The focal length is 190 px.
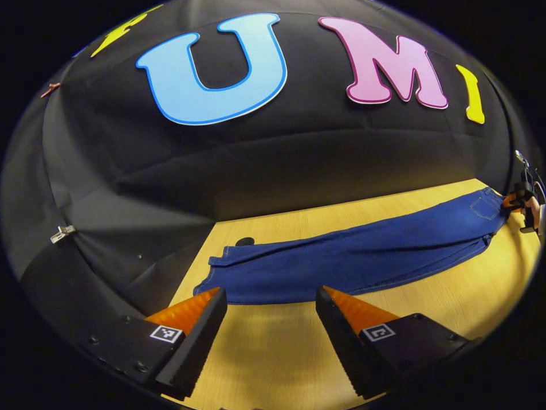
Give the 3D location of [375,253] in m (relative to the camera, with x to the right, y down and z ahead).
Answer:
(0.214, 0.113, 0.326)

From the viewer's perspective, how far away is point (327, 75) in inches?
10.25

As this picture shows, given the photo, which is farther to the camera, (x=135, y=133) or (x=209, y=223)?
(x=209, y=223)

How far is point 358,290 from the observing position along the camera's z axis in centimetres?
26.7

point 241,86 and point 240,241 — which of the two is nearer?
point 241,86

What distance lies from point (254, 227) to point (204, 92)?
0.416 meters

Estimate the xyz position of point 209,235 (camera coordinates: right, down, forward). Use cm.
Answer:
(-19.8, 10.8, 53.8)

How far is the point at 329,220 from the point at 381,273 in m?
0.225

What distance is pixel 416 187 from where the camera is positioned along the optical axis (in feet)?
1.462

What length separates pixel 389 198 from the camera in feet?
1.564

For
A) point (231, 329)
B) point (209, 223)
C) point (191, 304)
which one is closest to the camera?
point (191, 304)

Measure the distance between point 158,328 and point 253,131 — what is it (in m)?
0.376

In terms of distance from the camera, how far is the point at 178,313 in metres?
0.091

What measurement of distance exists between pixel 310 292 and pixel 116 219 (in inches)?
22.85

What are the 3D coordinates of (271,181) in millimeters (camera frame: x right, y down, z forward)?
(-4, -66, 452)

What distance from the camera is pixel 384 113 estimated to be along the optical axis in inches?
11.86

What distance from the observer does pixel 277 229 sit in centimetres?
49.3

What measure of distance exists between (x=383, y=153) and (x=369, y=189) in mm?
130

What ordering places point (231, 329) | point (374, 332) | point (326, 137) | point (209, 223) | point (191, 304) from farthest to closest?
point (209, 223)
point (326, 137)
point (231, 329)
point (191, 304)
point (374, 332)

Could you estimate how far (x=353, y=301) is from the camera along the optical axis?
0.361 ft

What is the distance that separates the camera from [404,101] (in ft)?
0.884

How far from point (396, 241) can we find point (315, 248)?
18.9 cm
